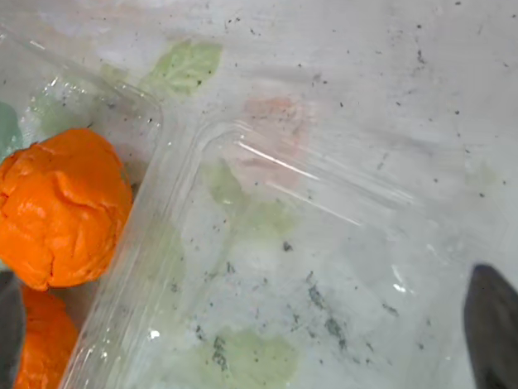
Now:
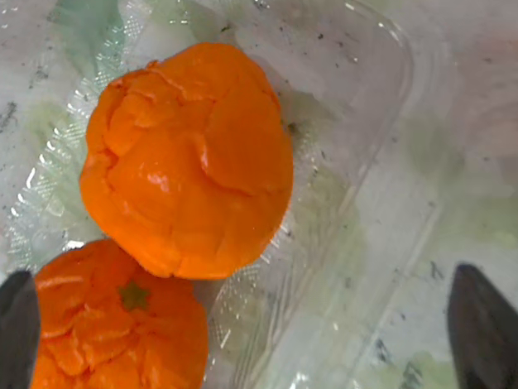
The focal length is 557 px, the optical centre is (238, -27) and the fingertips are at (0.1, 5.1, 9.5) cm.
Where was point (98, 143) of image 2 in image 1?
out of view
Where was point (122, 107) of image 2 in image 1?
[12, 167]
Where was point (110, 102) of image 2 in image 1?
[5, 166]
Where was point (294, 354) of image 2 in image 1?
[140, 347]
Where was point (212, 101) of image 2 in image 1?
[72, 155]
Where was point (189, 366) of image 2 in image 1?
[54, 351]
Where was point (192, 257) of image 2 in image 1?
[59, 258]
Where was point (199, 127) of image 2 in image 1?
[60, 168]
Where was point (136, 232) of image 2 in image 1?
[21, 249]
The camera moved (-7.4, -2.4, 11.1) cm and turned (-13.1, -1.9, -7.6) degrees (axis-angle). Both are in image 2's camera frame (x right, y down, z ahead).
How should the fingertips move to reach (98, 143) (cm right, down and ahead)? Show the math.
Same point in image 1: out of view, so can't triangulate
Depth by eye ~ 17.2 cm
Right of the camera ~ -4.3 cm
Down from the camera ~ 4.9 cm
Offset = (right, down, depth) - fingertips = (-4.3, 4.9, 17.2) - (0.1, 5.1, 9.5) = (-4.4, -0.2, 7.7) cm
Would the fingertips close on that exact spot? no
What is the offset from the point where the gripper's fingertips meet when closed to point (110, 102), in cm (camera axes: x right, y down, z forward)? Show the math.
Same point in image 1: (5, 166)
Lens distortion: small
Corrected for the turn = (5, 166) rotated by (13.1, 1.9, 7.6) degrees = (22, 2)
Shift in y = 2 - 102 = -100 px
Pixels from centre = 2 - (-27) = 29 px
Depth = (focal length * move down - pixels from centre * move ahead) / shift = (557 * (-2.4) - 29 * 11.1) / (-100) = (-1336.8 - 321.9) / (-100) = -1658.7 / (-100) = 16.6 cm
Right of the camera ~ -3.8 cm
Down from the camera ~ 3.6 cm
Offset = (right, down, depth) - fingertips = (-3.8, 3.6, 16.6) - (0.1, 5.1, 9.5) = (-3.9, -1.5, 7.1) cm
Would the fingertips close on that exact spot? no
